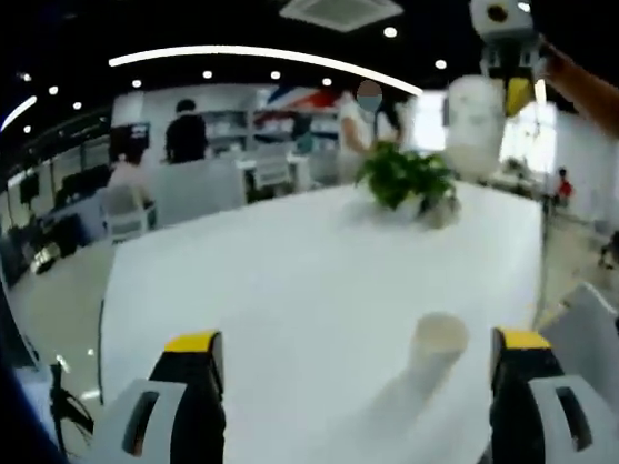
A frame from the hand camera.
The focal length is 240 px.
> which one is more distant point (201,79) or point (320,314)
point (201,79)
> which one is more distant point (248,90) or point (515,309)
point (248,90)
> which one is more distant point (273,329) or point (420,187)
point (420,187)
